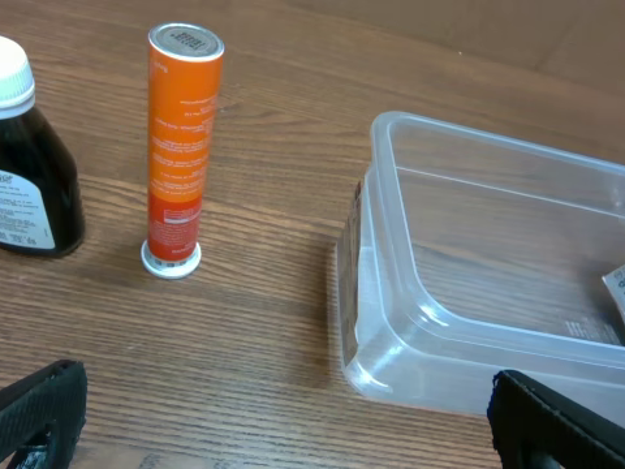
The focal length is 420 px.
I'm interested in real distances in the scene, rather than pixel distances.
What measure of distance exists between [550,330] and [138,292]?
10.67 inches

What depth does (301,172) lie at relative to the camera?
0.331m

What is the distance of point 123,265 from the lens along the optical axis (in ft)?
0.774

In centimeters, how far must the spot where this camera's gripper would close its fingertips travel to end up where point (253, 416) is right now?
12.5

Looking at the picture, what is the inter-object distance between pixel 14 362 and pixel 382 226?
0.179 m

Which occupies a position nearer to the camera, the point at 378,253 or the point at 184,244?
the point at 378,253

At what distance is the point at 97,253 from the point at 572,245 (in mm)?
328

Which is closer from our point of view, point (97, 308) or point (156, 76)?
point (156, 76)

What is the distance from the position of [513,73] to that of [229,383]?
568 mm

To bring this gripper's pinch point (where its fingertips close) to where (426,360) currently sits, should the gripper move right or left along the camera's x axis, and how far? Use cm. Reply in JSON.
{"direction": "right", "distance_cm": 5.5}

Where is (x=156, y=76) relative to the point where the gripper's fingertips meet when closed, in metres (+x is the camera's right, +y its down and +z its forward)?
(-0.050, -0.092, 0.056)

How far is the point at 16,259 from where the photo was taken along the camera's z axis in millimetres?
219

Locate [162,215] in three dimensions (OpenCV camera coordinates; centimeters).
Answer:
(-7.3, -0.9, 20.2)

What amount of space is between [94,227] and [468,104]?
41.6 cm

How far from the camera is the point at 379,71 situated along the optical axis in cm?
48.2

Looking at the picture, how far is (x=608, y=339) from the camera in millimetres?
308

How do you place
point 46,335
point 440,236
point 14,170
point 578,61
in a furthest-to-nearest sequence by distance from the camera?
point 578,61 > point 440,236 > point 46,335 > point 14,170

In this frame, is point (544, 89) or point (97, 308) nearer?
point (97, 308)

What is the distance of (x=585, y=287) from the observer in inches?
13.35

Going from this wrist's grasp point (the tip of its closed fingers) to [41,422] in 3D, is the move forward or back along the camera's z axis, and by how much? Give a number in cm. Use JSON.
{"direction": "back", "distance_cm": 1.9}

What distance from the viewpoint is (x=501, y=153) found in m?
0.246

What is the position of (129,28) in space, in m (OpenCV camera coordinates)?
(-0.177, -0.200, 0.398)

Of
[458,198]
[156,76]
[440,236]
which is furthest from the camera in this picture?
[440,236]

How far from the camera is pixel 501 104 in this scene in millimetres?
513

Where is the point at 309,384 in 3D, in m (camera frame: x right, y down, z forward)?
(-0.002, 0.080, 0.224)

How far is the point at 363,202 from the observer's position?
211 millimetres

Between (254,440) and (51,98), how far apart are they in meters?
0.284
